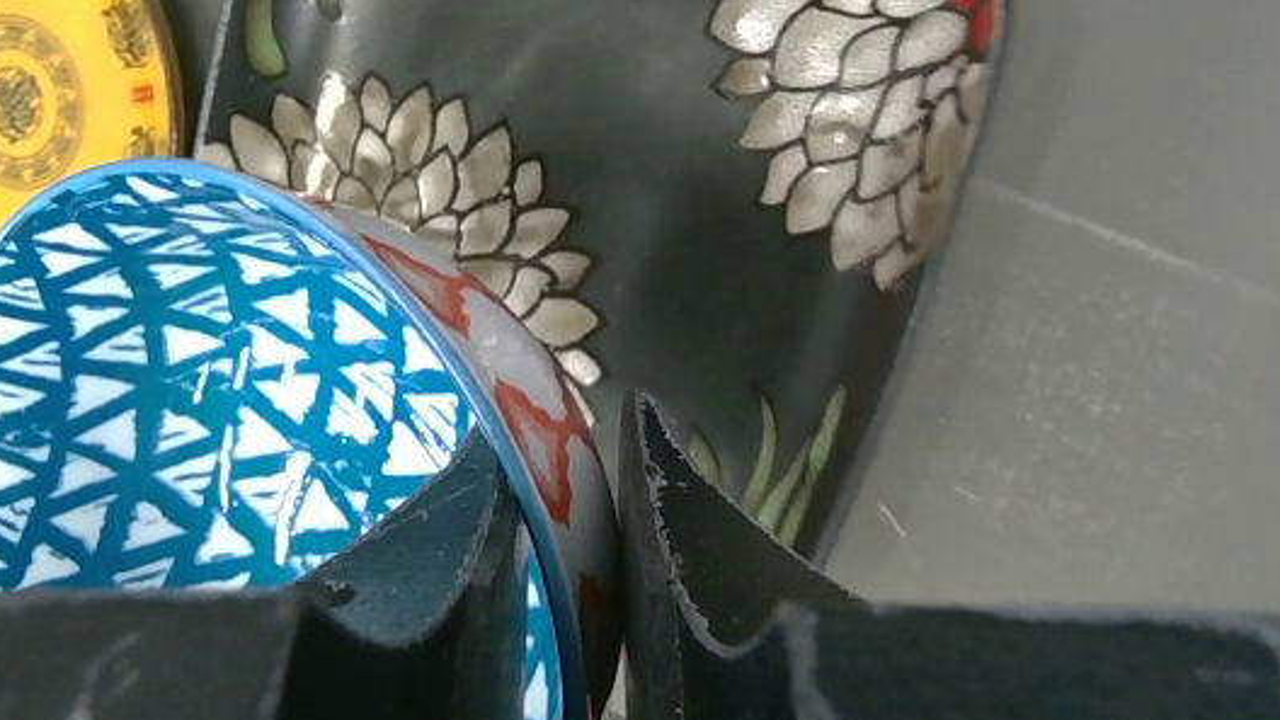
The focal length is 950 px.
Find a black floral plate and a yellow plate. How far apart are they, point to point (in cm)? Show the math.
Black floral plate: pixel (672, 95), depth ~ 24.1 cm
Yellow plate: pixel (1, 40), depth ~ 30.0 cm
Difference across the image ~ 21.2 cm
Depth difference = 30.0 - 24.1 = 5.9 cm
Total distance = sqrt(difference across the image**2 + depth difference**2) = sqrt(21.2**2 + 5.9**2) = 22.0 cm
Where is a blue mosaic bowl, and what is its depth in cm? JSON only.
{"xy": [195, 391], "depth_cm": 16.7}
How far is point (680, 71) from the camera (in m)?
0.239
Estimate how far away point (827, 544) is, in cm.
24.2
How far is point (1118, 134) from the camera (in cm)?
22.4
